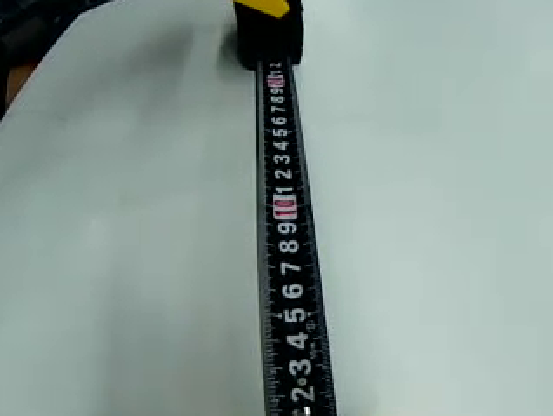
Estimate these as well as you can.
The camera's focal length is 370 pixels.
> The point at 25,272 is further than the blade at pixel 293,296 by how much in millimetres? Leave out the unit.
44
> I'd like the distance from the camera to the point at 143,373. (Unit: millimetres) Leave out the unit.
141
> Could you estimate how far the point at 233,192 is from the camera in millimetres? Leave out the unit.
188
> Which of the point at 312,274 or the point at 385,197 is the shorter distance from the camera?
point at 312,274
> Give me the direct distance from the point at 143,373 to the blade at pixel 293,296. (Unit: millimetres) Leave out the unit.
74
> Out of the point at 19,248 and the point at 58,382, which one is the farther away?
point at 19,248
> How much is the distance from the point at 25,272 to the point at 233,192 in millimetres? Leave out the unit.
136
